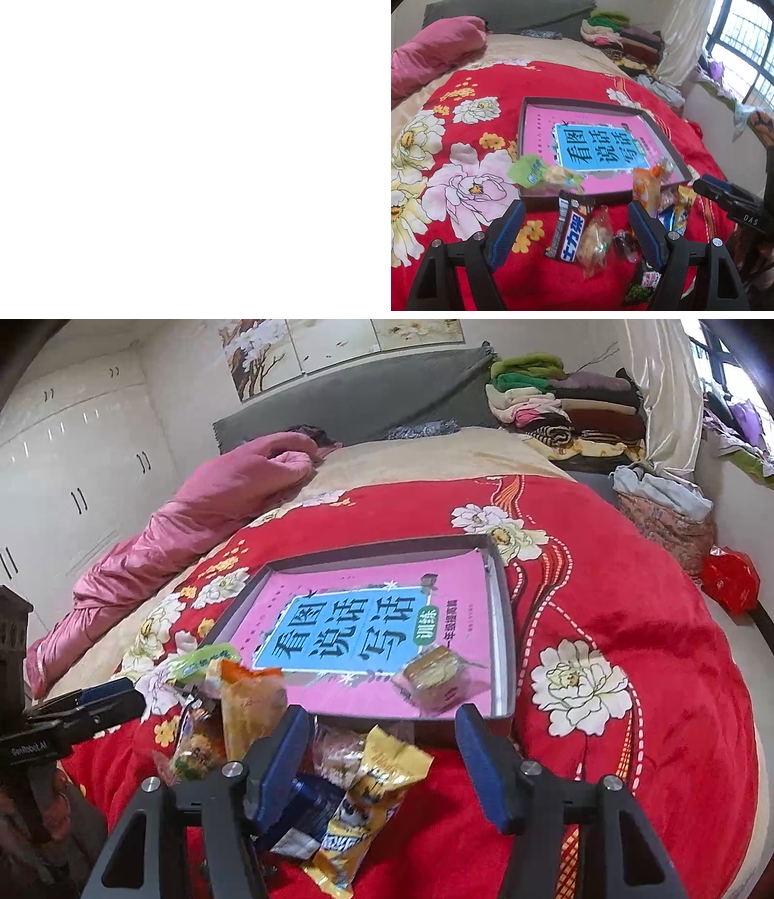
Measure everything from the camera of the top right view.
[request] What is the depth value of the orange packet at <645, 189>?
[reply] about 17.3 cm
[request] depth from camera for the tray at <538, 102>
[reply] about 32.4 cm
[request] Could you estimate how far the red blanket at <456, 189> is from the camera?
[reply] about 16.1 cm
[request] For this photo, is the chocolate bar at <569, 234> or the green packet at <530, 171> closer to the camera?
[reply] the chocolate bar
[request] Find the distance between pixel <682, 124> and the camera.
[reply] about 48.1 cm
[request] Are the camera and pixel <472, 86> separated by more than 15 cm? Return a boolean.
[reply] true
